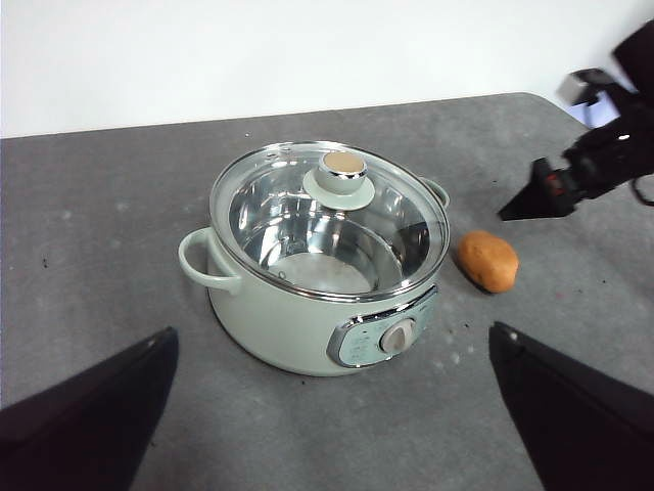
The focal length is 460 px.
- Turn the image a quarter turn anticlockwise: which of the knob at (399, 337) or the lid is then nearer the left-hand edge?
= the lid
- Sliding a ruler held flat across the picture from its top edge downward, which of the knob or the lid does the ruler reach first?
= the lid
